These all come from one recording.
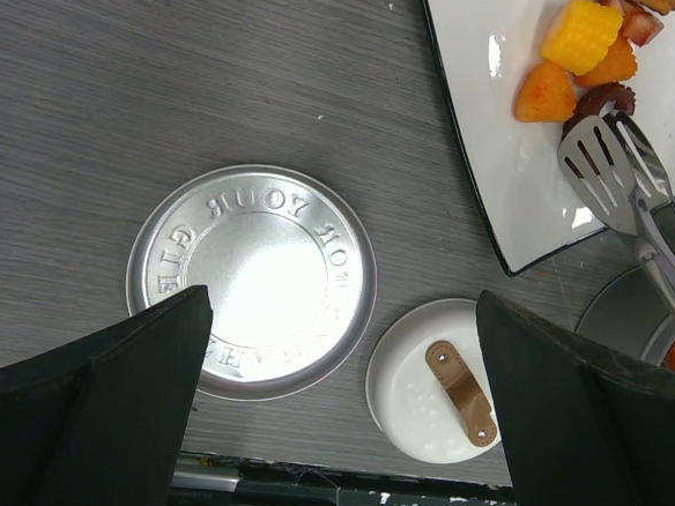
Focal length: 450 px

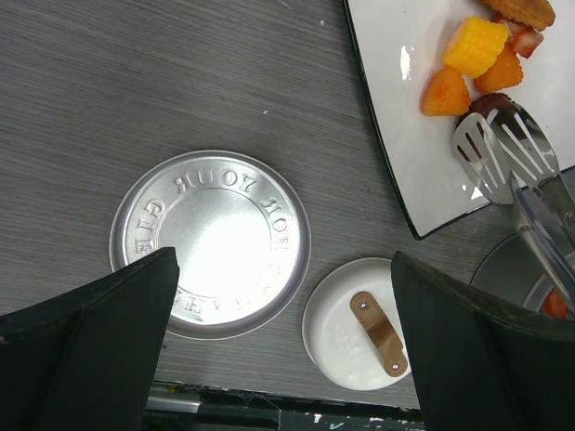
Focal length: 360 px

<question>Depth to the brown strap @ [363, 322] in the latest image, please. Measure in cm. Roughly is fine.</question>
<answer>27 cm.</answer>
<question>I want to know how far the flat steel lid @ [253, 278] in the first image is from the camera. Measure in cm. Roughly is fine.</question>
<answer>27 cm.</answer>
